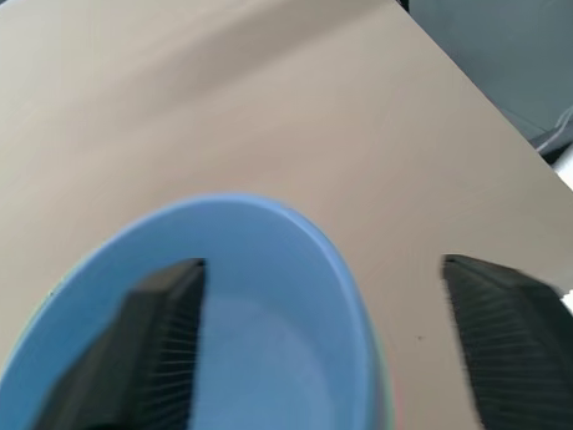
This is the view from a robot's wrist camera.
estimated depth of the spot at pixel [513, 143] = 23.2 centimeters.
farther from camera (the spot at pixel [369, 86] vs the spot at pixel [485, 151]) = The spot at pixel [369, 86].
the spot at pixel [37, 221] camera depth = 33.9 centimeters.
